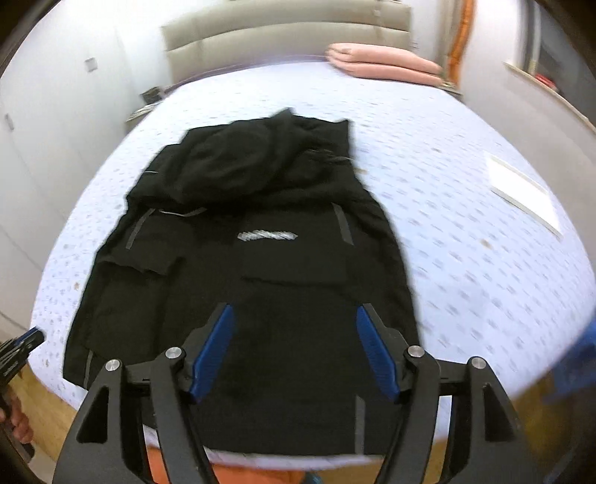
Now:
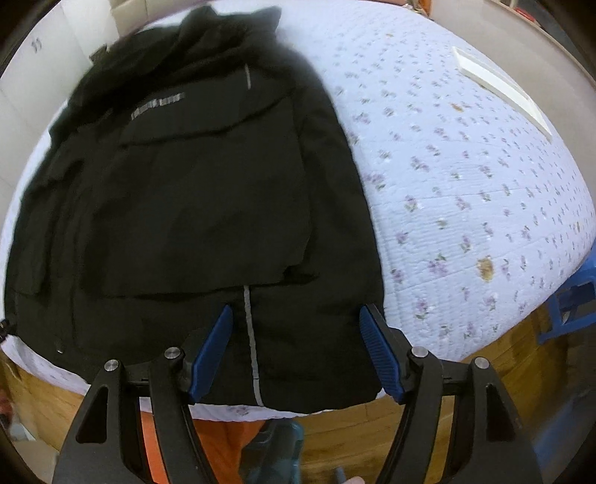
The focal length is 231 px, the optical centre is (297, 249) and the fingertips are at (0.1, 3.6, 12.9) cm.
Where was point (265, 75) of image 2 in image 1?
[355, 223]
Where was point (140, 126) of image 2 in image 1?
[256, 258]
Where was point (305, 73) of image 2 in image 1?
[383, 224]
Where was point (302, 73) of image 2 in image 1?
[381, 225]
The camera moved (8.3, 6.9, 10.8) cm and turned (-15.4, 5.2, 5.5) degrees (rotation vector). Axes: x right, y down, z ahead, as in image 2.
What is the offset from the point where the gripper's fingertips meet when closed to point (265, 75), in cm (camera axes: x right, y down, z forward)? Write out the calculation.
In image 1: (355, 223)
Lens distortion: too large to triangulate
Depth by eye ≈ 20.1 cm
Right of the camera ≈ -3.6 cm
Down from the camera ≈ -19.4 cm
Offset = (right, down, depth) − fingertips = (-3.6, -19.4, 20.1) − (0.1, 3.6, 12.9) = (-3.7, -23.0, 7.2) cm
Would closing now pinch that exact spot? no
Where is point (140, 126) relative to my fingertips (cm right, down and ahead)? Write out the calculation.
In image 1: (256, 258)
Lens distortion: too large to triangulate
Depth by eye ≈ 17.6 cm
Right of the camera ≈ -16.7 cm
Down from the camera ≈ -13.2 cm
Offset = (right, down, depth) − fingertips = (-16.7, -13.2, 17.6) − (0.1, 3.6, 12.9) = (-16.8, -16.8, 4.7) cm
Would closing now pinch that exact spot? no
